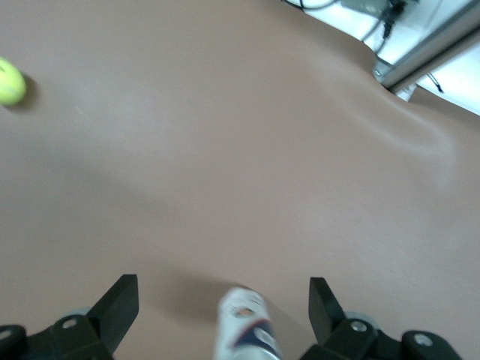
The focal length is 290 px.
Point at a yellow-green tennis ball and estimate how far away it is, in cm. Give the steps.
Position in the image: (12, 82)
Endpoints: (13, 65), (13, 104)
Apparent span = 104 - 65 = 39 px
Real span ≈ 6.1 cm
Distance = focal length × real span / apparent span = 290 × 6.1 / 39 = 45.4 cm
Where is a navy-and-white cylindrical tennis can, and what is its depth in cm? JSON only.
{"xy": [245, 337], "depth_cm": 34.0}
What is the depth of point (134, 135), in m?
0.502
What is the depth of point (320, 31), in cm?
51.9
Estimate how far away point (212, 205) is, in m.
0.500
